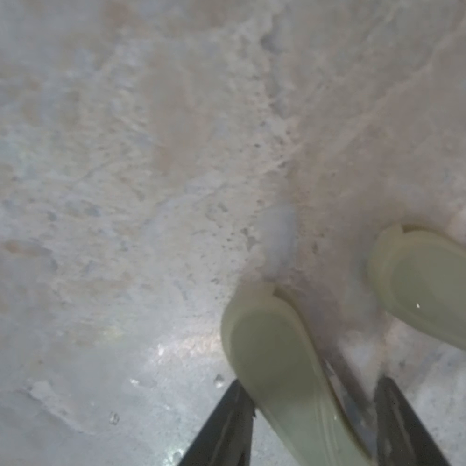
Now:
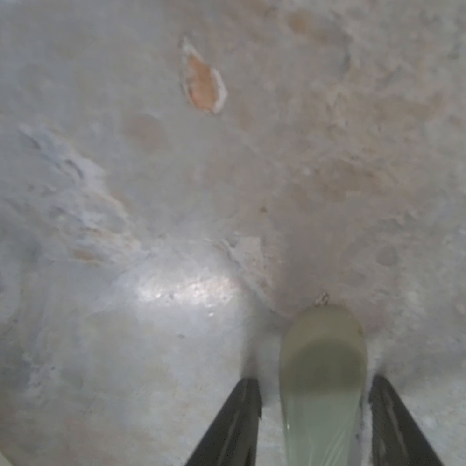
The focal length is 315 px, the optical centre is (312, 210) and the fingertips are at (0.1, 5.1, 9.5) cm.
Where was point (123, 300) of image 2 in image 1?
out of view
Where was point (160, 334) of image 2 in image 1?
[5, 458]
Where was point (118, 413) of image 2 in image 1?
out of view
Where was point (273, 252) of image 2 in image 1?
[61, 389]
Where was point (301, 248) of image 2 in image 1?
[79, 383]
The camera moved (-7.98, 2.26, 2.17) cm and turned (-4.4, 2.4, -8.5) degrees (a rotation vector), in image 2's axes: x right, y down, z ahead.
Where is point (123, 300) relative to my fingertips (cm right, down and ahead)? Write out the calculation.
Match in image 1: out of view, so can't triangulate
Estimated depth ≈ 8.3 cm
Right of the camera ≈ -5.0 cm
Down from the camera ≈ 2.2 cm
Offset = (right, down, depth) - fingertips = (-5.0, 2.2, 8.3) - (0.1, 5.1, 9.5) = (-5.1, -2.9, -1.2) cm
Between the fingers? no
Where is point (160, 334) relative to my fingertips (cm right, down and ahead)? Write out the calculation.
Match in image 1: (5, 458)
Lens distortion: small
With the camera's turn undone = (5, 458) rotated by (4.4, -2.4, 8.5) degrees = (-37, 383)
Shift in x = -37 - 160 = -197 px
Pixels from centre = -37 - 312 = -349 px
Depth = (focal length · move right - pixels from centre · move ahead) / shift = (315 · (-7.98) - (-349) · 2.17) / (-197) = (-2513.7 - (-757.33)) / (-197) = -1756.37 / (-197) = 8.9 cm
Right of the camera ≈ -4.3 cm
Down from the camera ≈ 3.3 cm
Offset = (right, down, depth) - fingertips = (-4.3, 3.3, 8.9) - (0.1, 5.1, 9.5) = (-4.4, -1.8, -0.6) cm
Between the fingers? no
